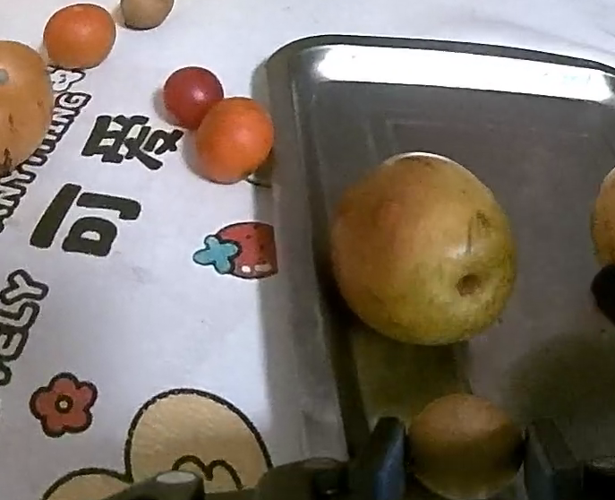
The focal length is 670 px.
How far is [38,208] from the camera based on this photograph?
0.22 meters

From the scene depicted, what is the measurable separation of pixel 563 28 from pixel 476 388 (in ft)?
1.07

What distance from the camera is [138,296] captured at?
20.1cm

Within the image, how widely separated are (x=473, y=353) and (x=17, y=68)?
0.18 m

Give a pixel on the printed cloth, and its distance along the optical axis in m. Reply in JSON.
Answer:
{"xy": [12, 228], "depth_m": 0.213}

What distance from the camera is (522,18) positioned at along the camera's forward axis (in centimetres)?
41.5

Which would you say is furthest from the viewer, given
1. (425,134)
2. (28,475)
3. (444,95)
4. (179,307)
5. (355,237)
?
(444,95)

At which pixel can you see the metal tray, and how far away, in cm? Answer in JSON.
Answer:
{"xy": [459, 75], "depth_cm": 31.6}

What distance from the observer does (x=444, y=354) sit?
0.652 feet

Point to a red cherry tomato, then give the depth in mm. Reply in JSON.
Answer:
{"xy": [192, 89], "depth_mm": 255}

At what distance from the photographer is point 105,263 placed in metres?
0.21

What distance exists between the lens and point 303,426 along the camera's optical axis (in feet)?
0.54

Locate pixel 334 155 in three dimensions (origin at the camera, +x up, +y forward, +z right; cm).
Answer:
(3.8, 26.5, 1.0)

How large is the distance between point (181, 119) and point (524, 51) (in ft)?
0.60

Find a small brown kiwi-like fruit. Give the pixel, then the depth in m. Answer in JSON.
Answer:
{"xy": [464, 443], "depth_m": 0.145}

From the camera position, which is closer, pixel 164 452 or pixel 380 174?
pixel 164 452

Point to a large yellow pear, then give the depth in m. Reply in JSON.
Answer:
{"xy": [423, 248], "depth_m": 0.165}

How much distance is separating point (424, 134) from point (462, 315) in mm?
134

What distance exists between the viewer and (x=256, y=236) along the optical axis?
226mm

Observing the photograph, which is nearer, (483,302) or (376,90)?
(483,302)

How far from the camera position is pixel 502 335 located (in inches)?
8.13

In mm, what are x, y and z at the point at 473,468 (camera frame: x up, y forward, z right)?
(-51, 144, 37)
